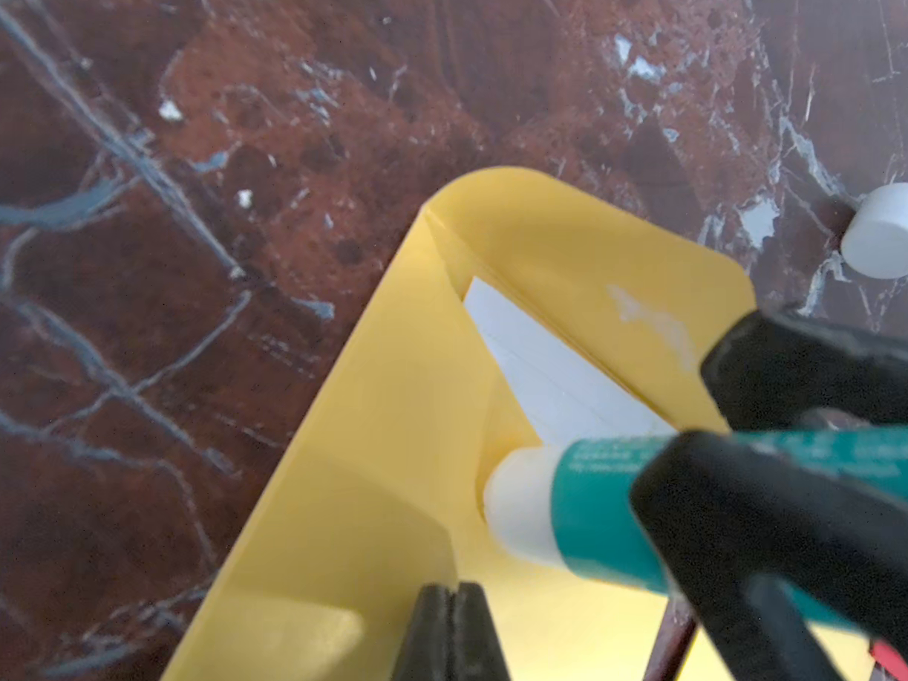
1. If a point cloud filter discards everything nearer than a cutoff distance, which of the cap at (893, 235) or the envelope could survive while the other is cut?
the cap
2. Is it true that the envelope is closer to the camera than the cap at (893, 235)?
yes
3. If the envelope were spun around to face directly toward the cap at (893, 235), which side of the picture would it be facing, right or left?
right
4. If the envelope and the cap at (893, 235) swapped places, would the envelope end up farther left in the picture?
no
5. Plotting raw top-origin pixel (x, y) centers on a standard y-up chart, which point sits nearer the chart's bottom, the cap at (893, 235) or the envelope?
the cap
